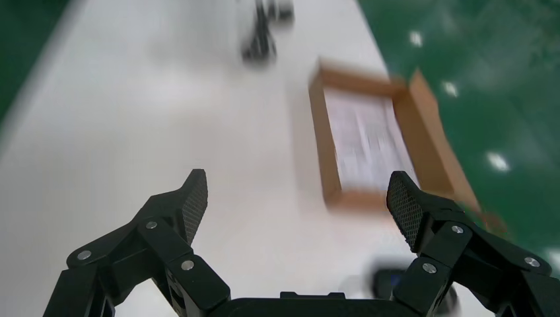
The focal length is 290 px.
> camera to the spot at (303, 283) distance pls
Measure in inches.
12.4 in
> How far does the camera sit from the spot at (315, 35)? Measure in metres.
0.572 m
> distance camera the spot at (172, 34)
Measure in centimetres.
48.7 cm
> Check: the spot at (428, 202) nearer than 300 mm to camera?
yes
